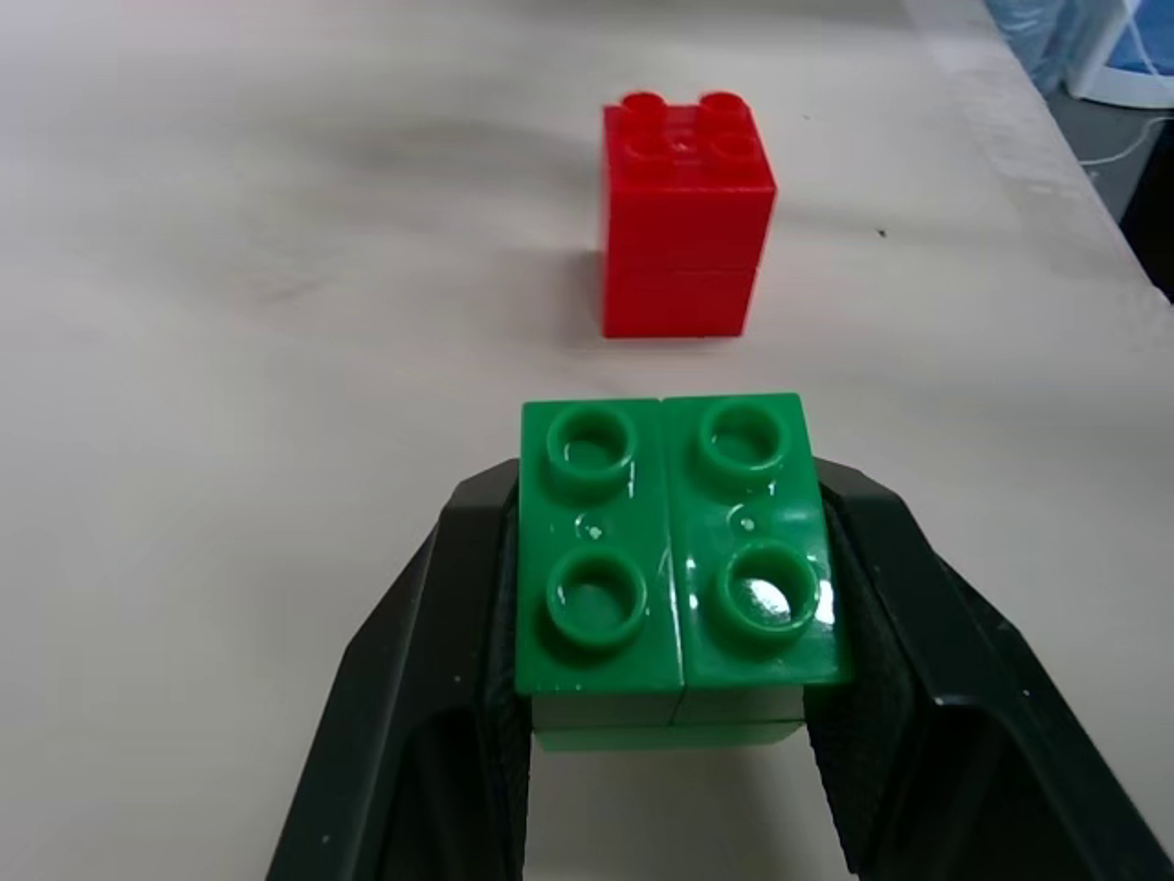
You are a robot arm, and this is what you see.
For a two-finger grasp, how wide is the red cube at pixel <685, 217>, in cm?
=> Roughly 3.1 cm.
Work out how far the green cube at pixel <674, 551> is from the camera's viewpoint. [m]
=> Roughly 0.074 m.
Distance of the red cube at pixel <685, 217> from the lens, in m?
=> Roughly 0.132 m.
